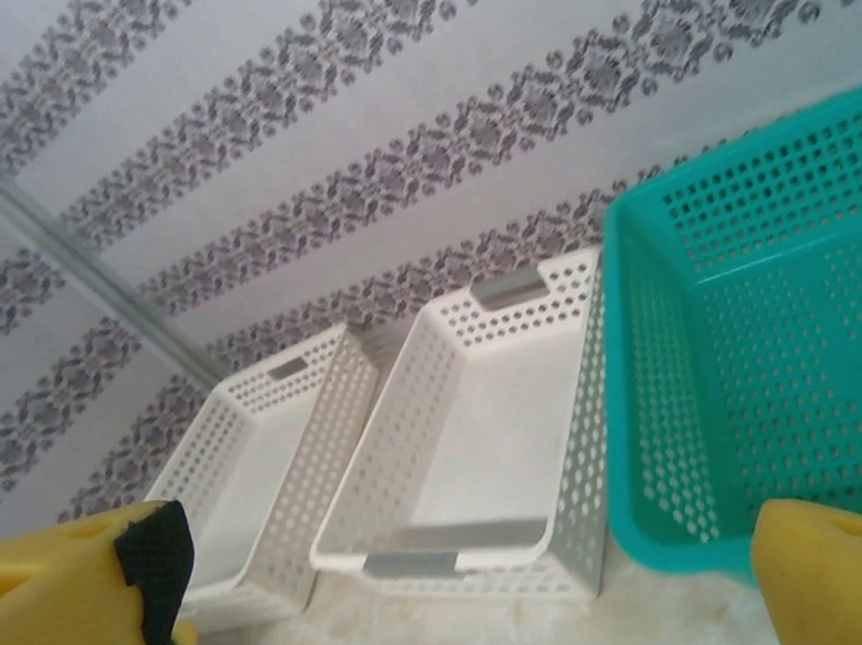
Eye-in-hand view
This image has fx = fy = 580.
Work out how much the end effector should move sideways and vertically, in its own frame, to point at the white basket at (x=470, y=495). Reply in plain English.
Shift 0.002 meters right and 0.287 meters down.
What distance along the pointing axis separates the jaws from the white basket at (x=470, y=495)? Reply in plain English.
Roughly 0.311 meters ahead of the tips.
